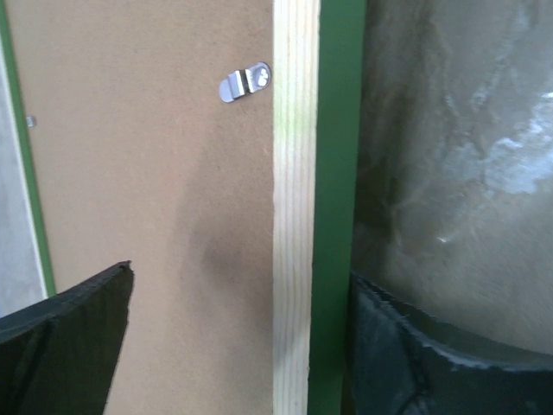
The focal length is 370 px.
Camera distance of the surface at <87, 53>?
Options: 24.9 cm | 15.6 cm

24.9 cm

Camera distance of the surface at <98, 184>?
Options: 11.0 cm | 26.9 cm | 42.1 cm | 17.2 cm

26.9 cm

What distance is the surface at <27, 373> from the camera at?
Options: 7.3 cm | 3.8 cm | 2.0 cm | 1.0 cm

7.3 cm

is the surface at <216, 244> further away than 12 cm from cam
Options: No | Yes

Yes

